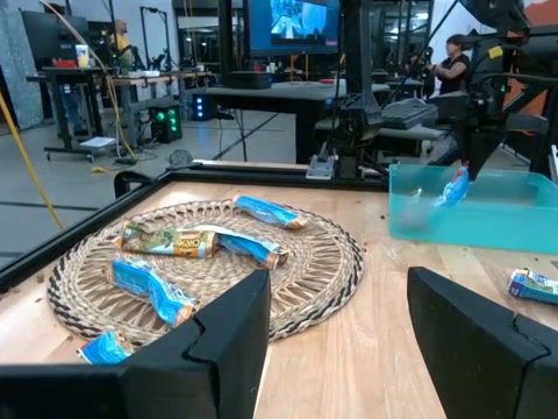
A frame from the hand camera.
> From the camera, how far is the surface at 363,140? No need to be exact. Answer in a sentence.
The surface at 363,140 lies at roughly 71 centimetres from the camera.
> Of the surface at 502,300 and the bar located at 456,185, which lies nearer to the camera? Answer in a sentence.
Comparing how far the surface at 502,300 and the bar located at 456,185 are from the camera, the nearer is the surface at 502,300.
> How far is the surface at 1,47 from where the picture was taken? No need to be exact. Answer in a sentence.
Along the camera's viewing axis, the surface at 1,47 is 496 centimetres out.
> Does the surface at 433,217 lie farther from the camera than the surface at 44,38? Return a boolean.
False
> Please compute the straight-line distance between the surface at 44,38 and the bar located at 456,185. No need to be exact. Answer in a sentence.
A string stretched from the surface at 44,38 to the bar located at 456,185 would measure 441 centimetres.
> For this photo, is the surface at 527,175 or the surface at 414,107 closer to the camera? Answer in a sentence.
Weighing the surface at 527,175 against the surface at 414,107 for camera distance, the nearer is the surface at 527,175.
> How far are the surface at 414,107 and the surface at 527,175 from each other? No need to be exact. Answer in a sentence.
Measured point to point, the surface at 414,107 and the surface at 527,175 are 63 centimetres apart.
